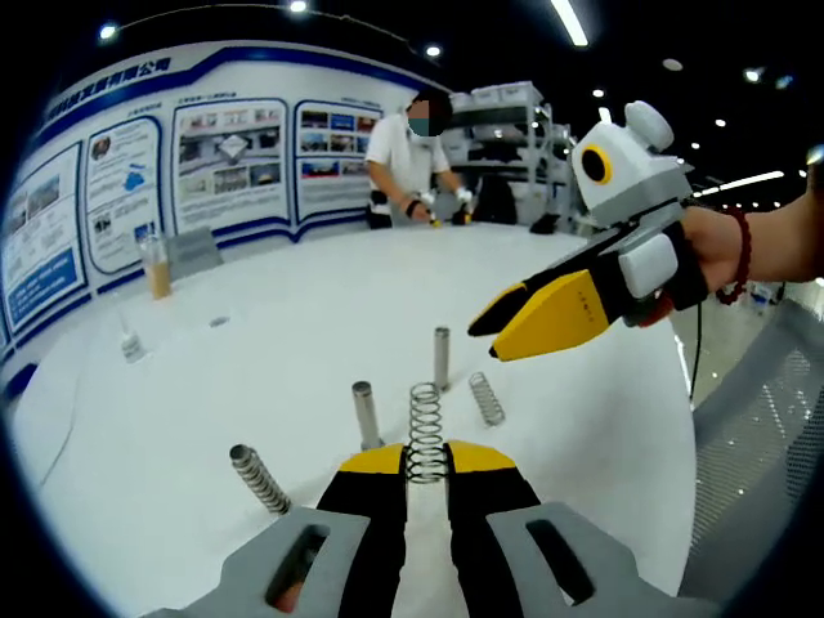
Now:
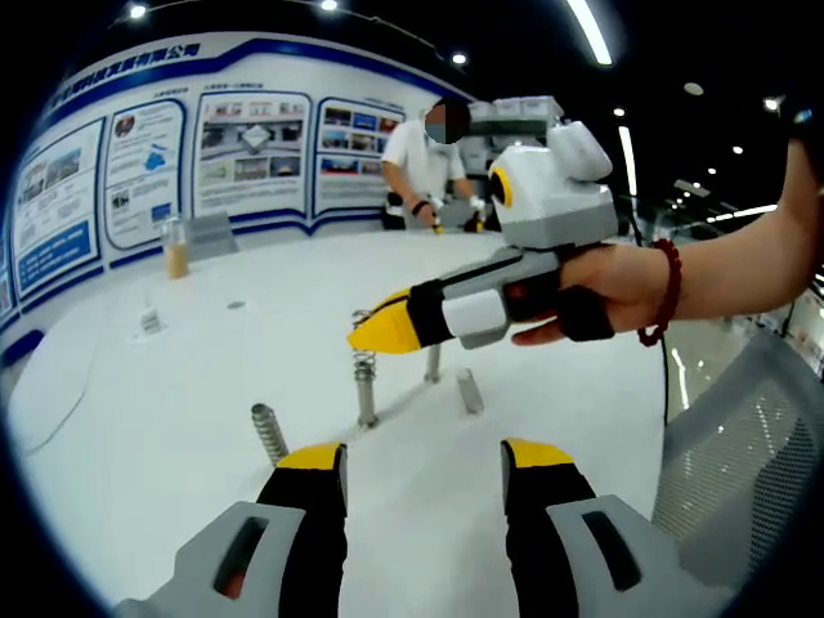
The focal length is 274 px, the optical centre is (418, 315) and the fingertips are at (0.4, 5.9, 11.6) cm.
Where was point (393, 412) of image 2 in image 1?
[401, 431]
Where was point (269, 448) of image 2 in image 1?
[259, 495]
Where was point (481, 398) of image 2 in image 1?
[500, 406]
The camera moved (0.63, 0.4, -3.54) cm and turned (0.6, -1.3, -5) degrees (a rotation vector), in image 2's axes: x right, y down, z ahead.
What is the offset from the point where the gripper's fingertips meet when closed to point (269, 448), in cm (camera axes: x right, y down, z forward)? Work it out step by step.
In image 1: (259, 495)
Lens distortion: too large to triangulate
Depth ~ 14.8 cm
Right of the camera ~ -10.0 cm
Down from the camera ~ 8.9 cm
Offset = (right, down, depth) - fingertips = (-10.0, 8.9, 14.8) - (0.4, 5.9, 11.6) = (-10.4, 3.0, 3.2) cm
Would closing now pinch that exact spot? no
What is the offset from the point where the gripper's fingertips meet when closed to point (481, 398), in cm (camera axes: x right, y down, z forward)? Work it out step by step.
In image 1: (500, 406)
Lens distortion: small
Corrected for the turn = (500, 406) rotated by (-0.6, 1.3, 5) degrees = (499, 417)
Shift in y = 417 - 398 = 19 px
Pixels from centre = 417 - 315 = 102 px
Depth = (focal length * move down - pixels from centre * move ahead) / shift = (274 * 0.4 - 102 * (-3.54)) / 19 = (109.6 - (-361.08)) / 19 = 470.68 / 19 = 24.8 cm
Right of the camera ~ 6.0 cm
Down from the camera ~ 7.9 cm
Offset = (right, down, depth) - fingertips = (6.0, 7.9, 24.8) - (0.4, 5.9, 11.6) = (5.6, 2.0, 13.2) cm
Would closing now pinch that exact spot? no
